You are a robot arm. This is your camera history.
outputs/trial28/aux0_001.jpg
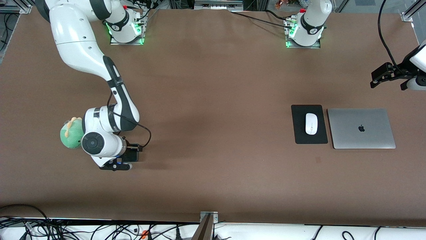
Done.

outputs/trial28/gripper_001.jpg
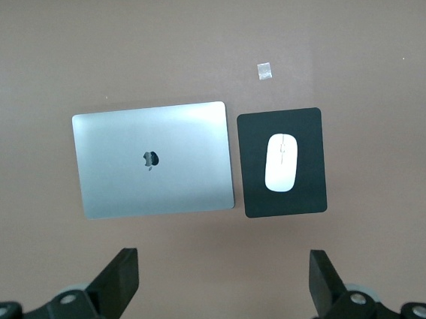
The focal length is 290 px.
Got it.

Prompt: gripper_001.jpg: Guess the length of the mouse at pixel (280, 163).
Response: around 0.112 m

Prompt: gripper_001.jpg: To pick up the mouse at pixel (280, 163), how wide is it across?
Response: around 0.059 m

